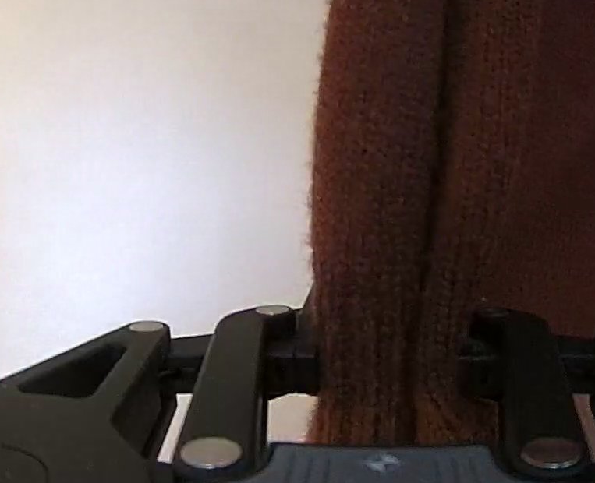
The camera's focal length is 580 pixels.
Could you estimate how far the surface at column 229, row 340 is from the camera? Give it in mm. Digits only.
100
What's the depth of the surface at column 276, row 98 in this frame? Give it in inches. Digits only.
29.9
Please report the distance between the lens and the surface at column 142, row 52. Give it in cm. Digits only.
72.5
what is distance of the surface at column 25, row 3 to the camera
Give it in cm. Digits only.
66.7
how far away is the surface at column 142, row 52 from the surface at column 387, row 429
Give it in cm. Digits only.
71.5
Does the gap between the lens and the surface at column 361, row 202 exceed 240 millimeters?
no
